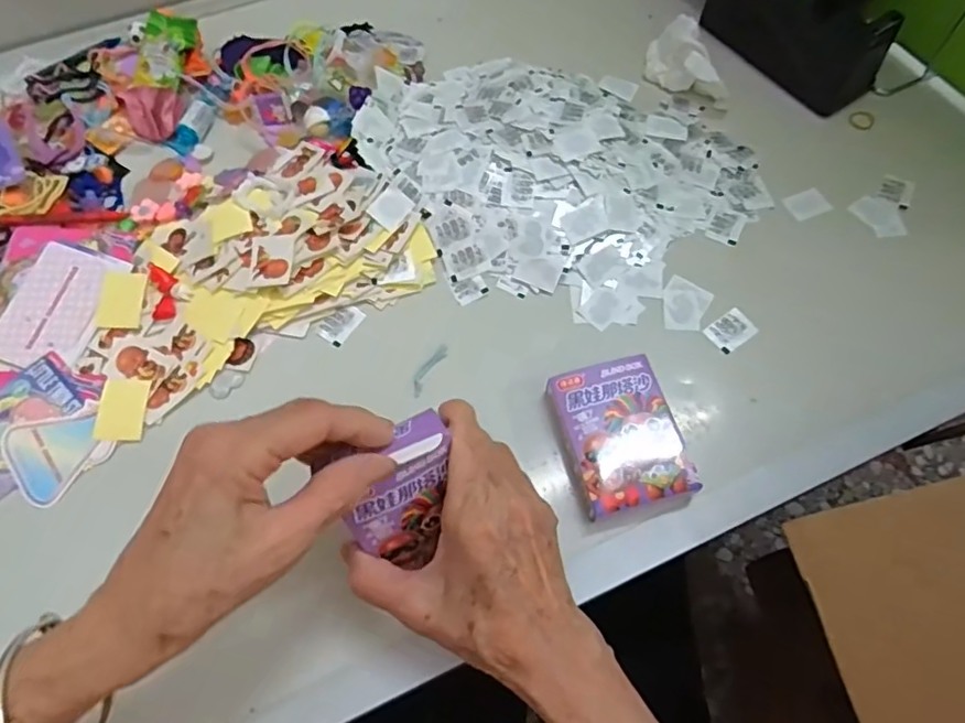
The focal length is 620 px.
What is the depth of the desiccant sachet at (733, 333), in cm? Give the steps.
Endpoints: (713, 343), (748, 318)
Real size ≈ 3.0 cm
Size in the image = sqrt((748 - 713)^2 + (343 - 318)^2) = 43 px
Distance = focal length * real size / size in the image = 620 * 3.0 / 43 = 43.3 cm
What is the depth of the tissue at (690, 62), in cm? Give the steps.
Endpoints: (681, 14), (725, 108)
Real size ≈ 8.7 cm
Size in the image = sqrt((725 - 681)^2 + (108 - 14)^2) = 104 px
Distance = focal length * real size / size in the image = 620 * 8.7 / 104 = 51.9 cm
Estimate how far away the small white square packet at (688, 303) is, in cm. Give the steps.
Endpoints: (679, 276), (679, 330)
Real size ≈ 3.9 cm
Size in the image = 330 - 276 = 54 px
Distance = focal length * real size / size in the image = 620 * 3.9 / 54 = 44.8 cm
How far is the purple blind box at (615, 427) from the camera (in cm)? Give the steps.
Endpoints: (594, 364), (645, 504)
Real size ≈ 9.1 cm
Size in the image = sqrt((645 - 594)^2 + (504 - 364)^2) = 149 px
Distance = focal length * real size / size in the image = 620 * 9.1 / 149 = 37.9 cm
